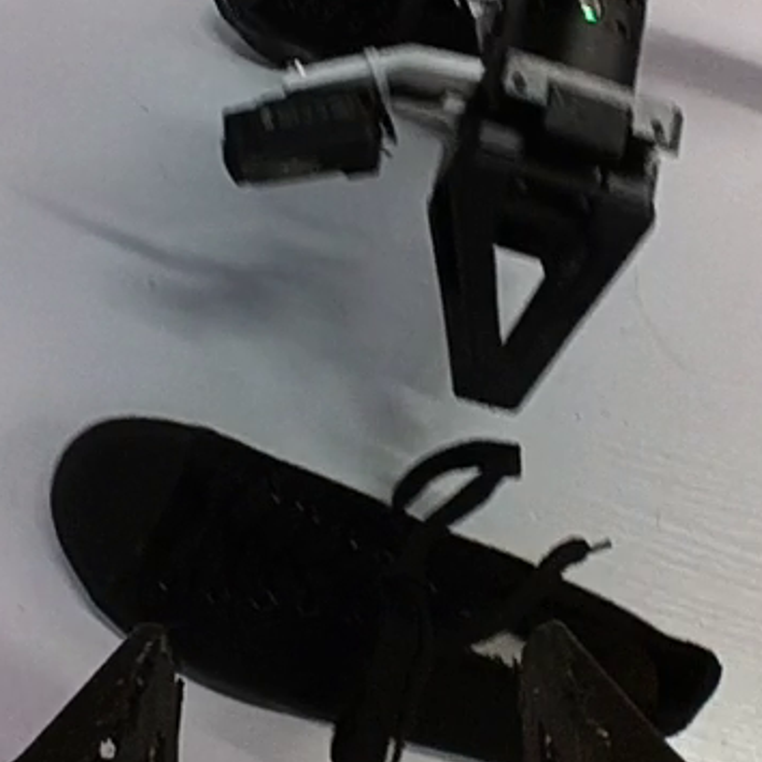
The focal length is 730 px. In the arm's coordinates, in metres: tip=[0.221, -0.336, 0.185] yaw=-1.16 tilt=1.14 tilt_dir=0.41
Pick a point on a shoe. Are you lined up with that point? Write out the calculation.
Shoe: pixel (313, 601)
Where the gripper would land, going straight down: (363, 732)
Gap right in the image ≈ -0.017 m
Gap up in the image ≈ 0.044 m
Image right, in the arm's axes = (cos(yaw), sin(yaw)) = (cos(-1.16), sin(-1.16)) = (0.399, -0.917)
Image up, in the arm's axes = (-sin(yaw), cos(yaw)) = (0.917, 0.399)
Move = gap right × image right + gap up × image up = -0.017 × (0.399, -0.917) + 0.044 × (0.917, 0.399) = (0.034, 0.033) m
New position = tip + move = (0.221, -0.336) + (0.034, 0.033) = (0.255, -0.303) m
Length of the move = √(0.034² + 0.033²) = 0.047 m
Lined up (within 0.02 m)? 0.047 ≥ 0.02, so no
